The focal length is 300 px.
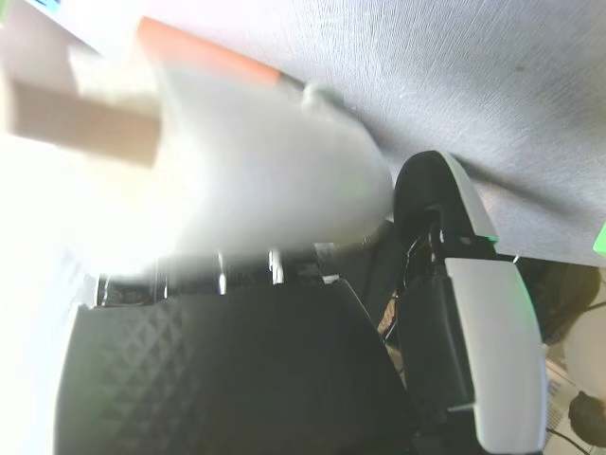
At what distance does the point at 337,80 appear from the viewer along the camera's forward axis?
0.500 feet

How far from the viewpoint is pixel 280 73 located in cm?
17.4
